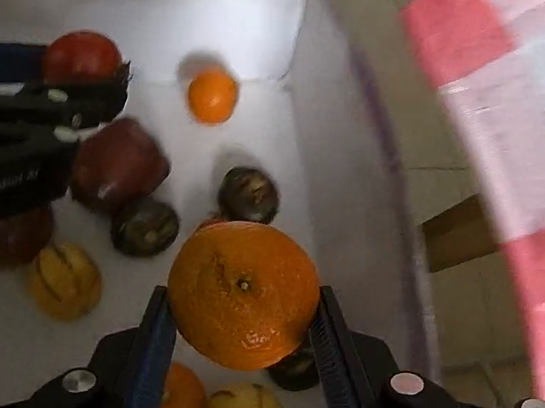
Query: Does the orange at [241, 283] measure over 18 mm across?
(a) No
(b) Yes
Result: b
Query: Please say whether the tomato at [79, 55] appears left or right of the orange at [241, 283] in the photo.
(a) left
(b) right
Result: a
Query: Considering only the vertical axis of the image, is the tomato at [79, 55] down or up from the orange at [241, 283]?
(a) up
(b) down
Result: a
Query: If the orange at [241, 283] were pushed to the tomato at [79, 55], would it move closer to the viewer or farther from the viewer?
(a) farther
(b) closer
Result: a
